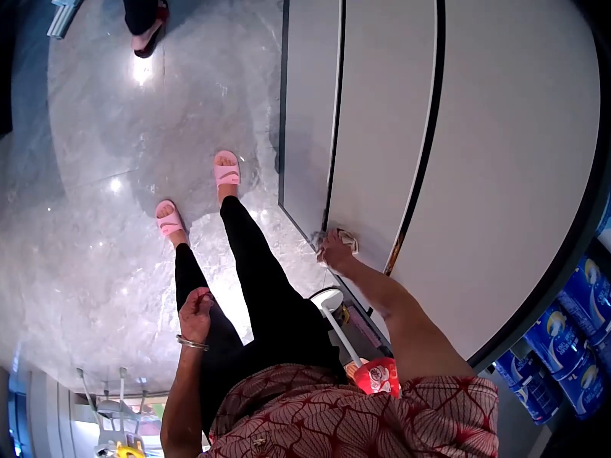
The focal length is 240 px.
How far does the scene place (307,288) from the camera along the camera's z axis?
57.67 inches

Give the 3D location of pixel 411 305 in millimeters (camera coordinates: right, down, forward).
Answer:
(163, 116, 320)

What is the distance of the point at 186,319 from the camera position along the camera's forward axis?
350mm

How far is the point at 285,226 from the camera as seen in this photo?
1155 millimetres

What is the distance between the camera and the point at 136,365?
1.177 metres

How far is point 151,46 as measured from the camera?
448mm

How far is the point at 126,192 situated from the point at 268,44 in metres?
0.747

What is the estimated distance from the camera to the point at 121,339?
991 mm

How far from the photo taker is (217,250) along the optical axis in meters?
1.024

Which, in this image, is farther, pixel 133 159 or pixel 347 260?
pixel 133 159

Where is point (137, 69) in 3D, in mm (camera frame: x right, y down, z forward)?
(-521, -510, 470)

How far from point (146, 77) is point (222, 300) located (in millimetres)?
1105

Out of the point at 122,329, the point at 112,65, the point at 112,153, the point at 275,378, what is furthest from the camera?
the point at 122,329

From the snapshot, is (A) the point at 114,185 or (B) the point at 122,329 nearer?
(A) the point at 114,185

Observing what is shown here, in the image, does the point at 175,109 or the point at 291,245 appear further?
the point at 291,245

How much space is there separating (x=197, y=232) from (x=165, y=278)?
0.307m

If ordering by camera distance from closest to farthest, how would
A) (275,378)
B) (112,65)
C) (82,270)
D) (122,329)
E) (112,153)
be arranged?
(275,378), (112,65), (112,153), (82,270), (122,329)

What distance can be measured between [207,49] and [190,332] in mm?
800

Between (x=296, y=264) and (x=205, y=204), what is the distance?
610 mm

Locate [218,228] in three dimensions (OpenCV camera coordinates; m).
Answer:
(-0.376, 0.000, 0.971)

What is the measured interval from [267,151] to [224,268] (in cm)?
59.2

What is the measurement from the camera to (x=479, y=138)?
5.240 feet

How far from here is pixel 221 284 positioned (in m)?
1.127
